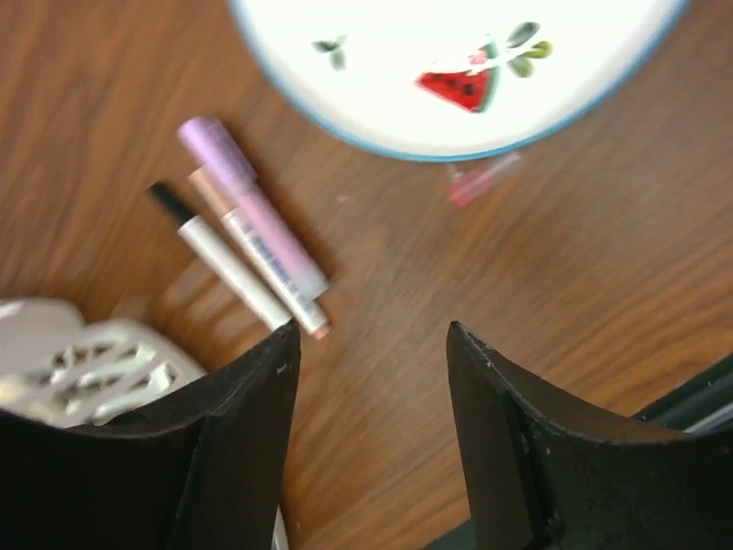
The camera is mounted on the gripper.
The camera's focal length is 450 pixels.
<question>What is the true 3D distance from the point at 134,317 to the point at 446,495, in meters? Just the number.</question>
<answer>0.250</answer>
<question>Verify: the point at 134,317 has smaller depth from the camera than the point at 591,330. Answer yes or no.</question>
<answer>no</answer>
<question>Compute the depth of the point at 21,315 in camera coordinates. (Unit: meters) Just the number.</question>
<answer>0.291</answer>
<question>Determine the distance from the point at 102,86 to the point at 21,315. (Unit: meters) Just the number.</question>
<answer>0.157</answer>
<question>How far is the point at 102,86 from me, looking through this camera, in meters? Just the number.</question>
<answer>0.265</answer>
